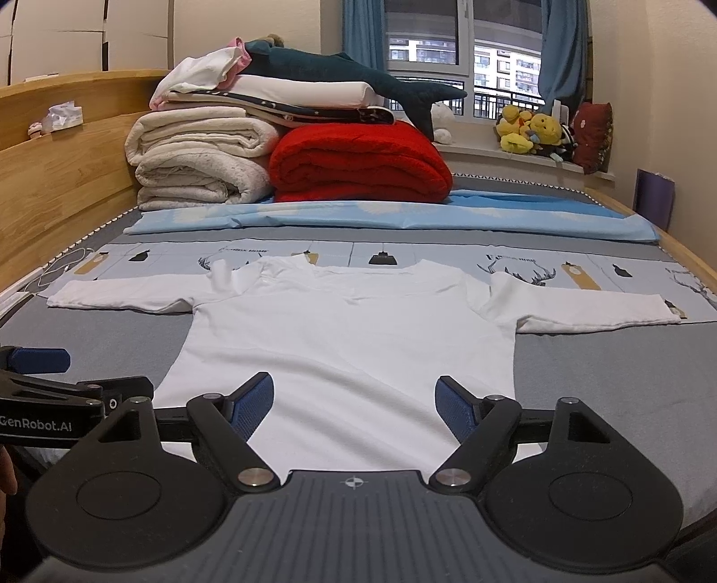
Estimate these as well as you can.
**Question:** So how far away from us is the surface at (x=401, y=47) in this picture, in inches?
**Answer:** I'd say 72.1 in.

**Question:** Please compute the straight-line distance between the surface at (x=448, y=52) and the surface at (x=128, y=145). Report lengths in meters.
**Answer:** Roughly 2.065 m.

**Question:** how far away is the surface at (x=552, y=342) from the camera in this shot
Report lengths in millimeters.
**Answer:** The surface at (x=552, y=342) sits about 446 mm away.

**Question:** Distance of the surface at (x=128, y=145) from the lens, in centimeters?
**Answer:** Estimated at 97.6 cm.

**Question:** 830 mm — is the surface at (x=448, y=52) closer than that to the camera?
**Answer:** no

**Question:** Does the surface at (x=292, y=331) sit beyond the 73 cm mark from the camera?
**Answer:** no

